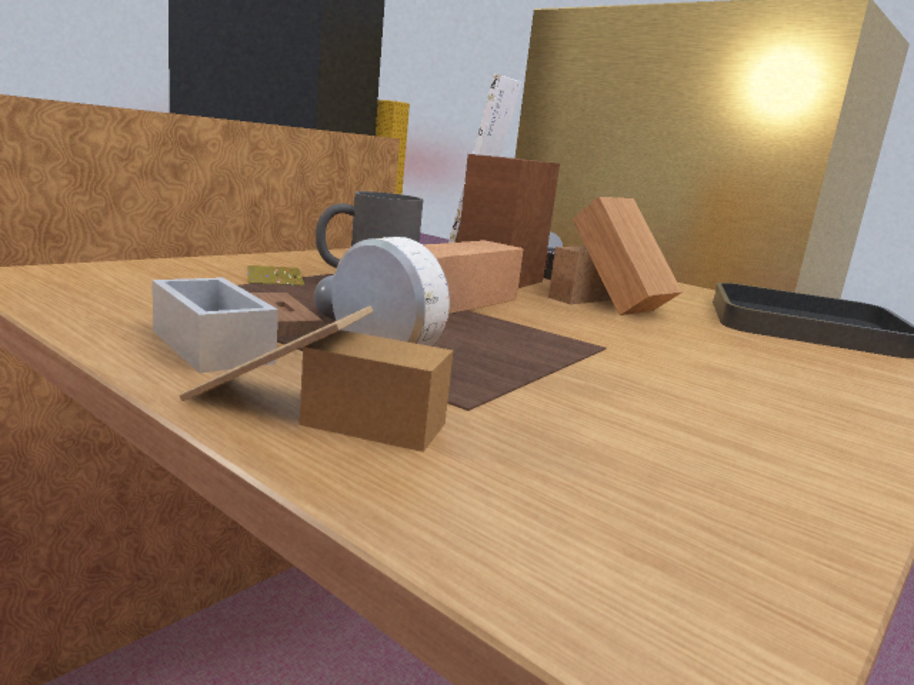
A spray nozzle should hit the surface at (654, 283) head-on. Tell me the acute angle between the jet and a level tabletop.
43°
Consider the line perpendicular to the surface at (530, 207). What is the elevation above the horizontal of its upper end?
0°
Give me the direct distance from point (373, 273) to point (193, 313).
0.116 m
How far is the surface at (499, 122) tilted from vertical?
11°
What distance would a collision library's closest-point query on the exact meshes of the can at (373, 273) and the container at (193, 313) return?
0.047 m
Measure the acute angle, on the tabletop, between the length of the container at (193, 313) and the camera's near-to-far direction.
40°
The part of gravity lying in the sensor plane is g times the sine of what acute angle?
74°
